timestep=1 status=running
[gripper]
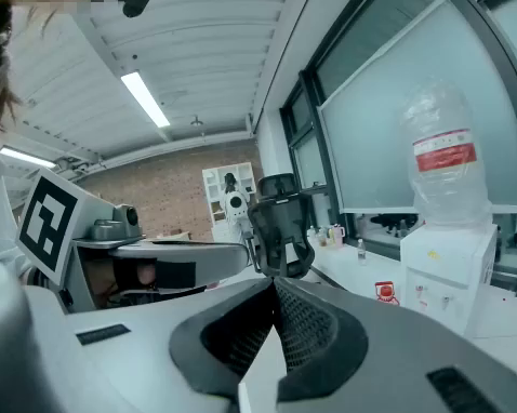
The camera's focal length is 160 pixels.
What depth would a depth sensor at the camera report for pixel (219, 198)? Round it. about 11 feet
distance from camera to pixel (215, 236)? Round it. about 9 feet
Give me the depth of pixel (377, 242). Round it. about 4 feet
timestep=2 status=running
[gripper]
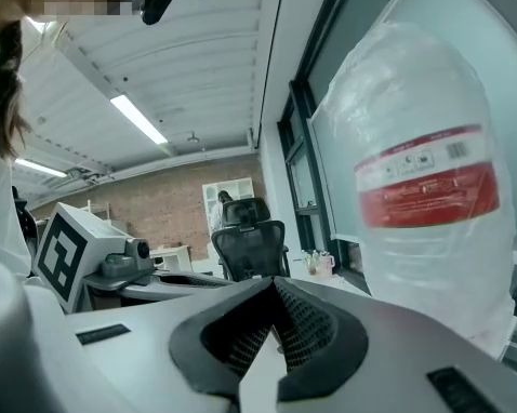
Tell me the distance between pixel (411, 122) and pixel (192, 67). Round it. about 7 feet
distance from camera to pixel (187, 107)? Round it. about 7 feet
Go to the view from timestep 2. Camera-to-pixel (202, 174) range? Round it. about 12 feet
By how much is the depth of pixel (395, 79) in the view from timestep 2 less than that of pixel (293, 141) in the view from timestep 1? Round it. 7 feet
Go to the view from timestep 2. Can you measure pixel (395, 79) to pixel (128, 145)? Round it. about 13 feet
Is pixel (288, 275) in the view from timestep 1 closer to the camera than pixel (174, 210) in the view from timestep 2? yes
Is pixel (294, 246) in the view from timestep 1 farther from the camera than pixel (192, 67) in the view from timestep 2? no
